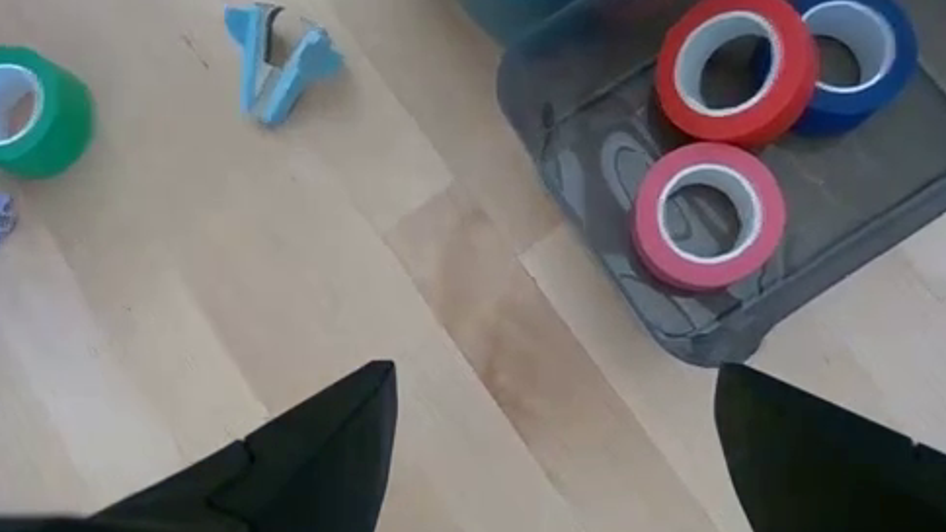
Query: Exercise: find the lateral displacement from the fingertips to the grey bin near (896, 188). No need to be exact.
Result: right by 17 centimeters
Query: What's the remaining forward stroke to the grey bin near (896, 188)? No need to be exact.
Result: 19 centimeters
